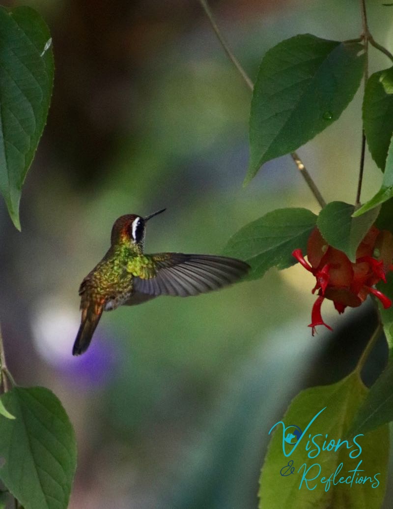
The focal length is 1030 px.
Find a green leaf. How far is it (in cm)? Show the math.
Location: (300, 94)
Opposite edges: (244, 183), (341, 42)
Span in the image = √((341 - 244)² + (183 - 42)²) = 171 px
True span ≈ 7.5 cm
Depth = focal length · true span / span in the image = 1030 · 7.5 / 171 = 45.2 cm
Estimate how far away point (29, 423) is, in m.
0.481
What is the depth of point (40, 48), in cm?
42.3
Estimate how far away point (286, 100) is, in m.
0.453
